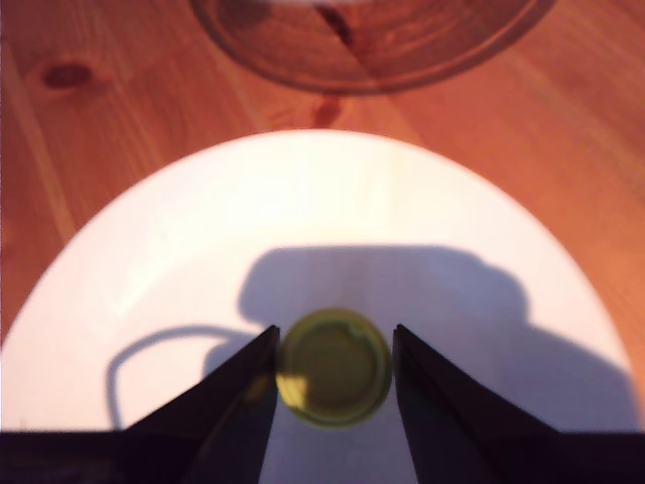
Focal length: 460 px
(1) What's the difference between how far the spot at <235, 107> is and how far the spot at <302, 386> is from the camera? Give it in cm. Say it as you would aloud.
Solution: nine centimetres
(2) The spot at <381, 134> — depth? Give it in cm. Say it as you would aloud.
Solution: nineteen centimetres
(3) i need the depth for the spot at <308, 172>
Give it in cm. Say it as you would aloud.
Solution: seventeen centimetres
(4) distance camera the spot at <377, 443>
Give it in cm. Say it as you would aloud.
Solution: fourteen centimetres
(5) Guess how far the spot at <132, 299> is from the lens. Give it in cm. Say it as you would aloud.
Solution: seventeen centimetres
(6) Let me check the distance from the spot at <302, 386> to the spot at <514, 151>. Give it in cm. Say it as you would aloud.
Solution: twelve centimetres
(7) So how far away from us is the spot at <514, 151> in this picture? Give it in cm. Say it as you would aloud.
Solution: eighteen centimetres
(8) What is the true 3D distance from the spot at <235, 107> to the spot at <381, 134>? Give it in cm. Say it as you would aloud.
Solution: seven centimetres
